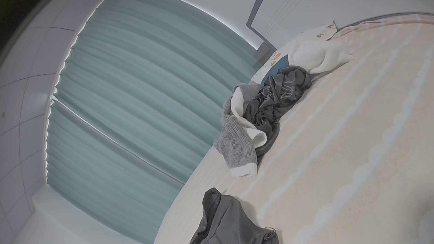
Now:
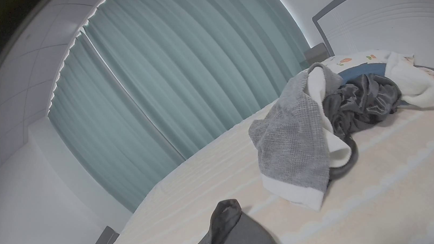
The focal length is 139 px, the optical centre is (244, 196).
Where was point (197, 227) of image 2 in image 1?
[200, 218]
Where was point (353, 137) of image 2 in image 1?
[279, 120]
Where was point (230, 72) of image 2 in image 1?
[197, 97]
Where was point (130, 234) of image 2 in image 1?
out of view
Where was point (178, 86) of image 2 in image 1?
[159, 124]
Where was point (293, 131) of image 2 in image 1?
[230, 136]
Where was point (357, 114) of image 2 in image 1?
[276, 104]
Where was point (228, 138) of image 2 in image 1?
[212, 154]
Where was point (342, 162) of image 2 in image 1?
[264, 141]
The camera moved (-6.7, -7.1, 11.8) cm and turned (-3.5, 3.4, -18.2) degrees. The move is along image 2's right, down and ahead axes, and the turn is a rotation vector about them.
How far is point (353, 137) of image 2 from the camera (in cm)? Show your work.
Match in image 1: (279, 120)
Lens distortion: too large to triangulate
Depth by eye ≈ 20.0 cm
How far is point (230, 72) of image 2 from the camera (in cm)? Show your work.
Match in image 1: (197, 97)
Lens distortion: too large to triangulate
Depth by eye ≈ 98.6 cm
